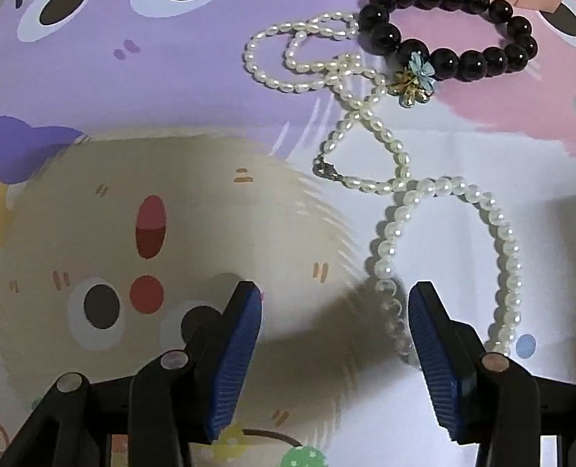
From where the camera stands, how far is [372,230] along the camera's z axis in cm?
13.8

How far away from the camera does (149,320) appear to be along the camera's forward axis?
133 millimetres

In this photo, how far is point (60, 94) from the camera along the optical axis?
16.1 centimetres

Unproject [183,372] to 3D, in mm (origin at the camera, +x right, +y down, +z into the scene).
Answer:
(-24, 31, 76)

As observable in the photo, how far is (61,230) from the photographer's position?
0.14 metres

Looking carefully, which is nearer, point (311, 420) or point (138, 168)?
point (311, 420)

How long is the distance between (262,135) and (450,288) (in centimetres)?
9.8

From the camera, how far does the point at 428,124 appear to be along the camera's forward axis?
148 mm

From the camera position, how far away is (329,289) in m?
0.13

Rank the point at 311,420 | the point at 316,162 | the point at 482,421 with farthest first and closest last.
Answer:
the point at 316,162 > the point at 311,420 > the point at 482,421

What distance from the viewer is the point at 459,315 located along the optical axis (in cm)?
12.9

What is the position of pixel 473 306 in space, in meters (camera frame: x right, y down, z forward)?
(0.071, 0.030, 0.129)

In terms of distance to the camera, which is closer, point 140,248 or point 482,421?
point 482,421

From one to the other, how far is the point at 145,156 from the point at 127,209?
2.4 cm

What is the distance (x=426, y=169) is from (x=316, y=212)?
0.05 meters

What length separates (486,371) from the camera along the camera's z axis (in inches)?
2.75

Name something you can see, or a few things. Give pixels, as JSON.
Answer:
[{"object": "long pearl necklace", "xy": [393, 175]}, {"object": "black bead bracelet", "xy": [445, 31]}]

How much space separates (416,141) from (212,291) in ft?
0.34
